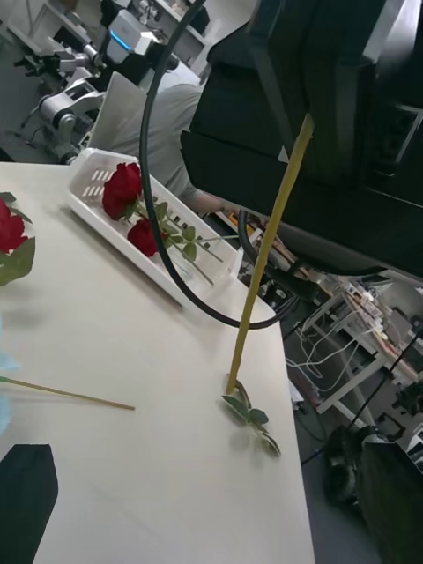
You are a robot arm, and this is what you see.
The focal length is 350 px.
### is the loose thin stem at (66, 393) more distant from the lens than the point at (385, 336)
True or false?
false

### Is the point at (314, 489) more distant from the camera than 100 centimetres? True or false?
true

### delta depth the point at (299, 331) vs the point at (137, 9) in cm? A rough figure will do. Number only.
208

### How far does the point at (87, 9) lie from the point of view of this shot in cm? A rough figure will do. Number only.
506

